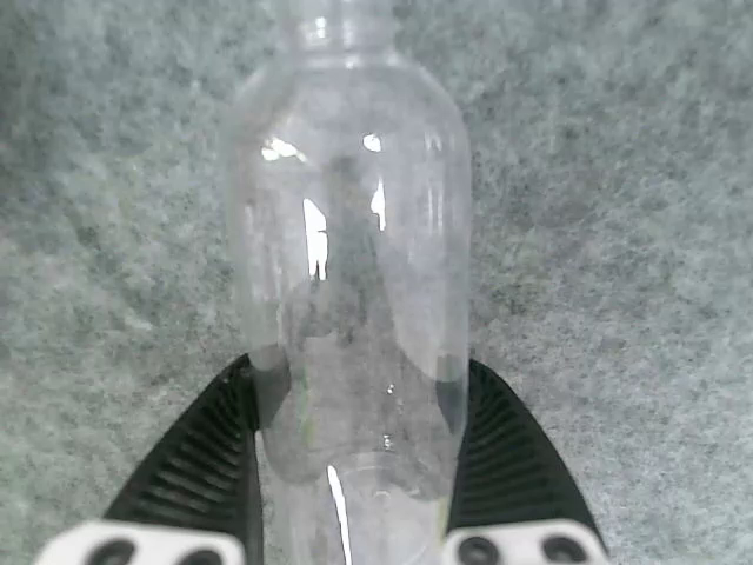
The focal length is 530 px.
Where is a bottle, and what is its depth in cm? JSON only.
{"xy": [348, 164], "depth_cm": 10.2}
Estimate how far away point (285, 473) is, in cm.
12.6
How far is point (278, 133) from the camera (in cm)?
10.1
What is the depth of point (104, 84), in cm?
10.4
